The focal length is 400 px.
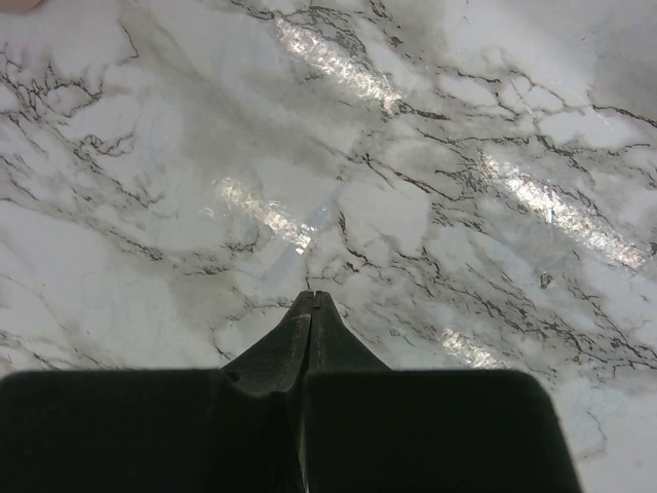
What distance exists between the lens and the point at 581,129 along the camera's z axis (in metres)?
0.156

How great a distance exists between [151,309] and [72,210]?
0.066m

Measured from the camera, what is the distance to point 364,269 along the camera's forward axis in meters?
0.187

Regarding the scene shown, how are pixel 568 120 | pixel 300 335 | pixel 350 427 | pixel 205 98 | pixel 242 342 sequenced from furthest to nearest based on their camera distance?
pixel 242 342, pixel 205 98, pixel 568 120, pixel 300 335, pixel 350 427

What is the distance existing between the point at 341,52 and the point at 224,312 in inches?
5.28

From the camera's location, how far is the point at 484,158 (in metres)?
0.166

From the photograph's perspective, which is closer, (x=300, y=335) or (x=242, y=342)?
(x=300, y=335)

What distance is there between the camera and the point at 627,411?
0.588 ft

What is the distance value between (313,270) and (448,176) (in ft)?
0.242

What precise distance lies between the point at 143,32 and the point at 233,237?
0.101 meters

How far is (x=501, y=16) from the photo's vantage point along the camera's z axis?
0.501ft

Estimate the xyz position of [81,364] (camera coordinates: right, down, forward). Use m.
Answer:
(-0.145, 0.067, 0.232)

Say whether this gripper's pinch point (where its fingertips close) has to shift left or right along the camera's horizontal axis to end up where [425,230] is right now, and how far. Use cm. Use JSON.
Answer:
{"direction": "right", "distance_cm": 4.7}

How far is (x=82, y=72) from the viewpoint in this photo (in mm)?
190

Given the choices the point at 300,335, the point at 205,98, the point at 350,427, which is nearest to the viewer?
the point at 350,427

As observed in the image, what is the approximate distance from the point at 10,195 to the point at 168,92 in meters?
0.111

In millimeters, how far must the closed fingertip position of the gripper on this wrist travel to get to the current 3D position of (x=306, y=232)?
47

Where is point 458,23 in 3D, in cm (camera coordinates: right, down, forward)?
(5.0, -8.8, 15.6)

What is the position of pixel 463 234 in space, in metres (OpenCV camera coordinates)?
(0.057, -0.006, 0.175)

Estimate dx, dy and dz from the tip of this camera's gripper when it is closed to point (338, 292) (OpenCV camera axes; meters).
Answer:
(0.009, 0.001, 0.043)

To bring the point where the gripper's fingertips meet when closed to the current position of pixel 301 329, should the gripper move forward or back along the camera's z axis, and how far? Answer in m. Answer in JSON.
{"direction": "back", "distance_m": 0.042}

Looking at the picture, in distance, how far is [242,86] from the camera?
0.177m

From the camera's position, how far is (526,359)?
0.182 meters

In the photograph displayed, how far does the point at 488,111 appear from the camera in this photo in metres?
0.161

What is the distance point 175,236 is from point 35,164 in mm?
84

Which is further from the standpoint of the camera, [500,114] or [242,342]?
[242,342]

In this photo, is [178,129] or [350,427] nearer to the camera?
[350,427]
